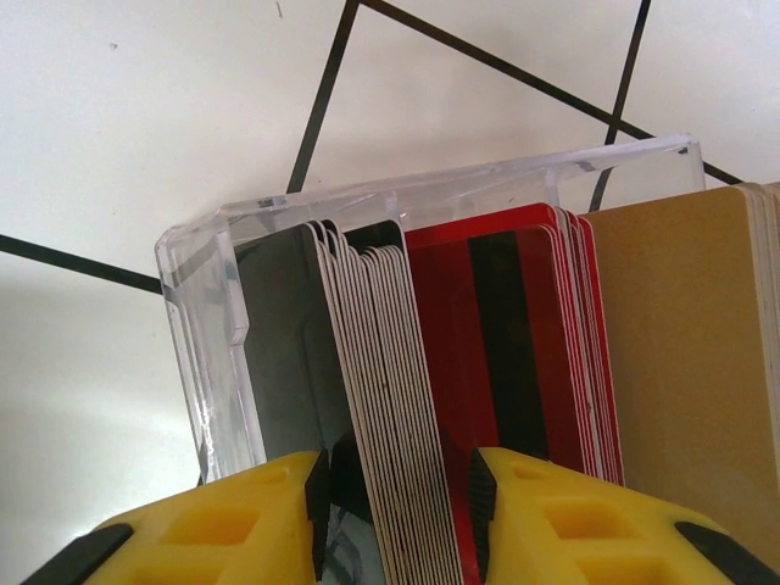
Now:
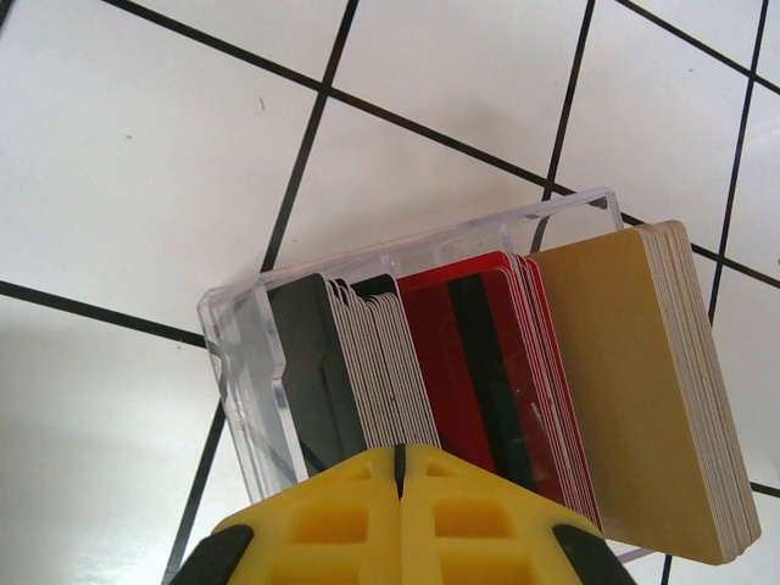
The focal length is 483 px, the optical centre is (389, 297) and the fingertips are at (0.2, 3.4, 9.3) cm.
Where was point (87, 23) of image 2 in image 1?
out of view
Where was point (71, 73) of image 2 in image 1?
out of view
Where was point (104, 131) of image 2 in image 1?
[82, 37]
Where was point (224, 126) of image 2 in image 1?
[234, 35]
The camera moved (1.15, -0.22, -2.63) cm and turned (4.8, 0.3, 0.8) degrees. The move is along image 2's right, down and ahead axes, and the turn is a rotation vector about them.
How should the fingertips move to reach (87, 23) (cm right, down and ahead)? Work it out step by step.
Match in image 1: out of view, so can't triangulate
Estimated depth ≈ 15.5 cm
Right of the camera ≈ -9.8 cm
Down from the camera ≈ -8.9 cm
Offset = (right, down, depth) - fingertips = (-9.8, -8.9, 15.5) - (0.2, 3.4, 9.3) = (-10.0, -12.3, 6.2) cm
Between the fingers? no
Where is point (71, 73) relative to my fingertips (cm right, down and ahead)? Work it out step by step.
Match in image 1: out of view, so can't triangulate
Estimated depth ≈ 15.3 cm
Right of the camera ≈ -10.2 cm
Down from the camera ≈ -7.2 cm
Offset = (right, down, depth) - fingertips = (-10.2, -7.2, 15.3) - (0.2, 3.4, 9.3) = (-10.4, -10.6, 6.0) cm
Between the fingers? no
